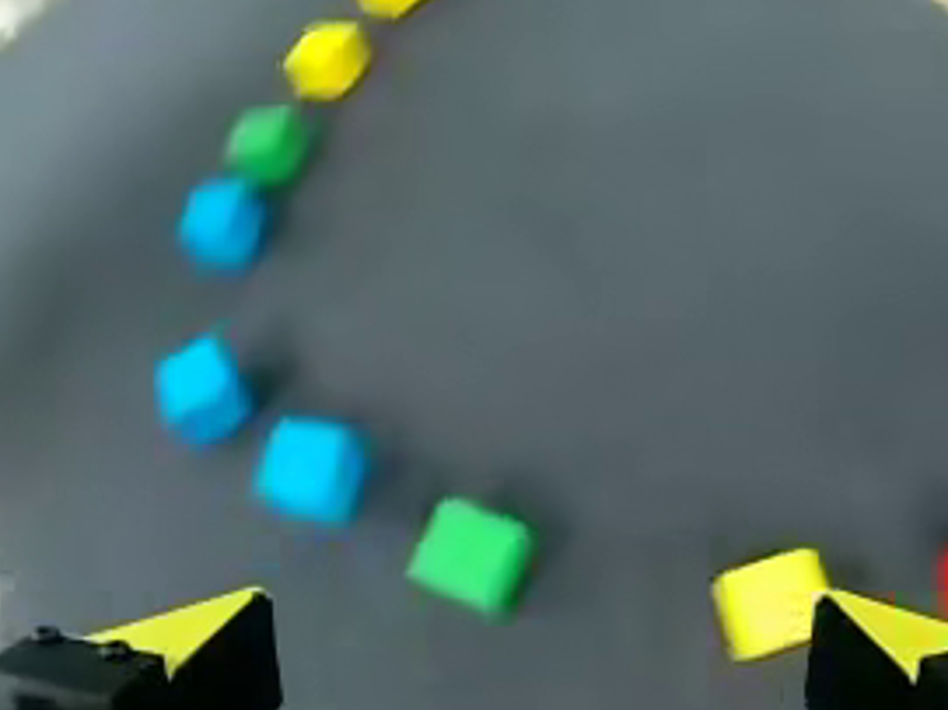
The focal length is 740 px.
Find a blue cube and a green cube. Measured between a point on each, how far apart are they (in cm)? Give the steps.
Blue cube: pixel (316, 456), depth ≈ 26.8 cm
Green cube: pixel (470, 557), depth ≈ 24.7 cm
Difference in the image plane ≈ 6.9 cm
Depth difference = 26.8 − 24.7 = 2.1 cm
Total distance = √(difference in the image plane² + depth difference²) = √(6.9² + 2.1²) = 7.2 cm
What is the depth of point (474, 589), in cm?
24.2
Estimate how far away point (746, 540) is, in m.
0.273
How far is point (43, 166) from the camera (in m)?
0.420
